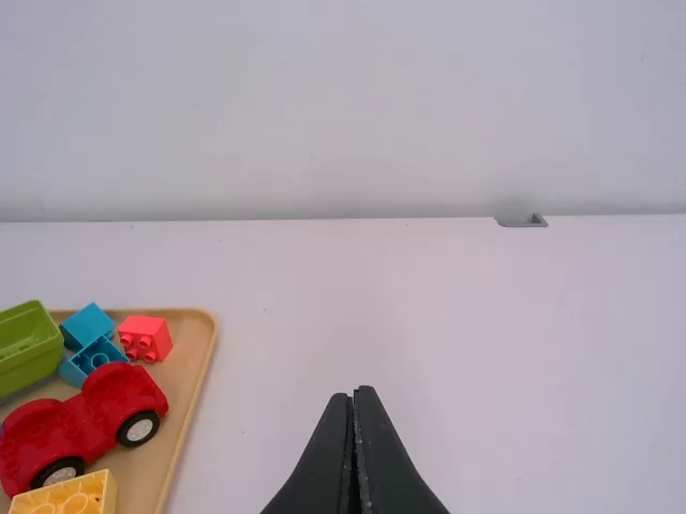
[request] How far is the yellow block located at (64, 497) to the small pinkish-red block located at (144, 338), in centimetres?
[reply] Straight line: 11.9 cm.
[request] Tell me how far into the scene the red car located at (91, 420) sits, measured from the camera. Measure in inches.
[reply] The depth is 10.6 in.
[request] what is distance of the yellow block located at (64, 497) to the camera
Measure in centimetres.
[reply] Approximately 23.5 cm.
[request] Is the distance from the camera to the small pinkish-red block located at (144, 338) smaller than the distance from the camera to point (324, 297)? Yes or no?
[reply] Yes.
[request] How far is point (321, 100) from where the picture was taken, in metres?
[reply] 0.507 m.
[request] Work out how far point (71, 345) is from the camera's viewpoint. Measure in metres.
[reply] 0.341 m, roughly.
